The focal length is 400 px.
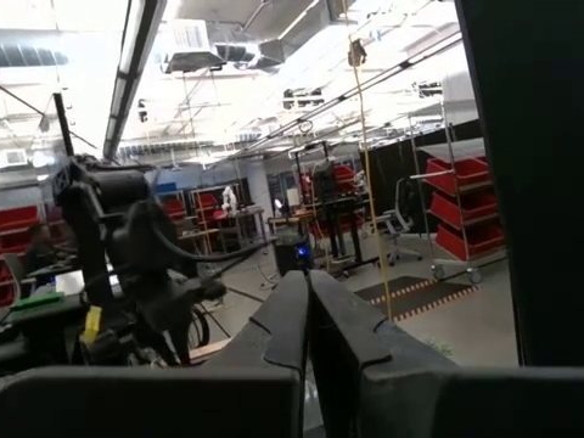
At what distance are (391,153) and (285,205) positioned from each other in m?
1.63

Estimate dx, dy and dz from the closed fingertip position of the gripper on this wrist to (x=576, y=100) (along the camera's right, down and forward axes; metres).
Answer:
(0.637, -0.289, 0.822)

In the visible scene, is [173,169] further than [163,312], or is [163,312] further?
[173,169]

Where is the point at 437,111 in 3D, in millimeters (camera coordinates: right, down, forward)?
(1838, -1369, 5157)

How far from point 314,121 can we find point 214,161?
5.077 ft

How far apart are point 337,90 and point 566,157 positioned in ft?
16.31

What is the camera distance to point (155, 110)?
518.1cm

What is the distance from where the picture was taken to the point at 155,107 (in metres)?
5.18

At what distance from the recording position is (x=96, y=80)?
3.92m

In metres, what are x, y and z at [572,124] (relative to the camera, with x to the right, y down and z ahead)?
(0.644, -0.217, 0.948)

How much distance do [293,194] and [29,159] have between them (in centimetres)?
346.6

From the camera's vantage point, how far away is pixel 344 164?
223.99 inches

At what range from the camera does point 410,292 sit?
425.0 centimetres

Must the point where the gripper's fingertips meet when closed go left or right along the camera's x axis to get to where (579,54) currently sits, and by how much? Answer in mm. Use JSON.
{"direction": "right", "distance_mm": 628}

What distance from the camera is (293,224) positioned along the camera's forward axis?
5.81 meters

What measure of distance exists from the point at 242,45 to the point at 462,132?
2629 mm

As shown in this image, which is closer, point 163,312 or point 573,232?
point 163,312

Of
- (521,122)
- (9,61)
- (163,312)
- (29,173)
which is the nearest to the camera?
(163,312)

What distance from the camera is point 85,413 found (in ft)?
0.11

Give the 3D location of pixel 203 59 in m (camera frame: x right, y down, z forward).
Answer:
(-0.901, -1.627, 3.982)

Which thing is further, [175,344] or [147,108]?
[147,108]

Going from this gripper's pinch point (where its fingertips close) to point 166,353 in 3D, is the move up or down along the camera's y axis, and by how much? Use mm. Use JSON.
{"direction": "down", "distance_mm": 151}

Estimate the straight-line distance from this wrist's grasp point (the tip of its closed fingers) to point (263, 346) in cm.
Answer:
4.5

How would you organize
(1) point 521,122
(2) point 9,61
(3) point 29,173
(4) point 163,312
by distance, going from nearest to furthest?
1. (4) point 163,312
2. (1) point 521,122
3. (2) point 9,61
4. (3) point 29,173

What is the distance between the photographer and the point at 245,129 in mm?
5600

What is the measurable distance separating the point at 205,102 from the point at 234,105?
0.40 metres

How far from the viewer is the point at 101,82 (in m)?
3.96
